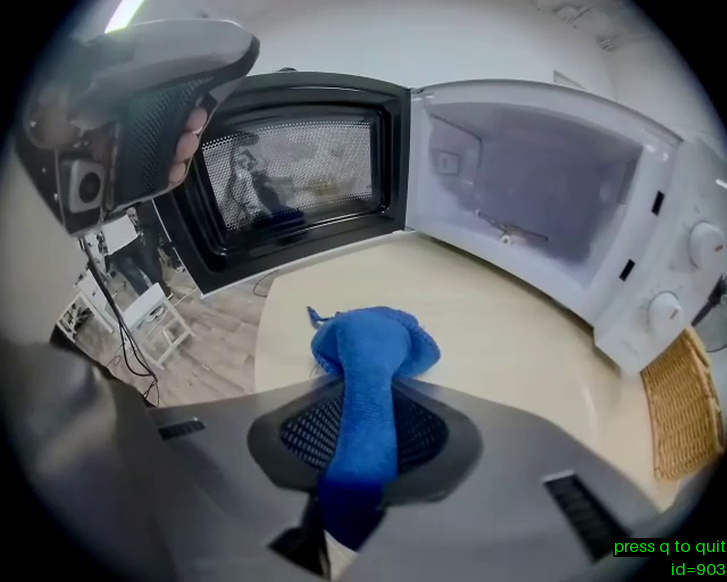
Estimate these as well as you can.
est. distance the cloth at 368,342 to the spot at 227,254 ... 21.2 centimetres.
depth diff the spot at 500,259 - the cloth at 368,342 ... 11.0 centimetres.
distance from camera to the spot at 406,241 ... 31.1 centimetres.
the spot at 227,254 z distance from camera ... 18.3 centimetres.
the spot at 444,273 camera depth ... 23.4 centimetres.
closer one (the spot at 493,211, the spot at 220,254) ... The spot at 220,254.
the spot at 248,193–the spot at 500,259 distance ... 35.0 centimetres.
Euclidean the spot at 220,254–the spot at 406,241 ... 29.5 centimetres.
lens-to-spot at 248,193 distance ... 17.1 centimetres.
